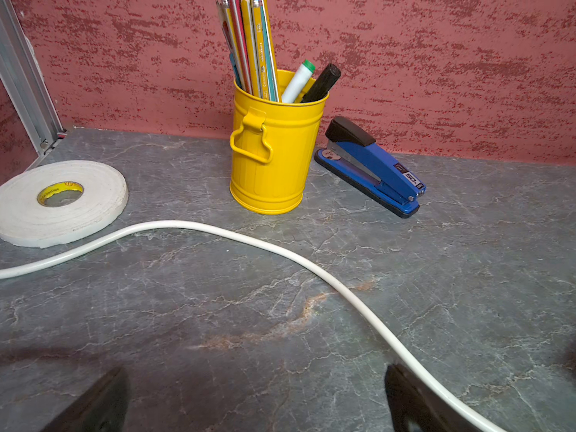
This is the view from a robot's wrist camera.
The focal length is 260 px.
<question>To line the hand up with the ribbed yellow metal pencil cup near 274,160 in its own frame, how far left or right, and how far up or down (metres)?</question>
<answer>right by 0.018, up by 0.031</answer>
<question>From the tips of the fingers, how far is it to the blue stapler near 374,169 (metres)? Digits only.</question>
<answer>0.300</answer>
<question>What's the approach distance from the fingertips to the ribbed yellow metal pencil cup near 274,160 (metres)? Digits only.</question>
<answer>0.192</answer>
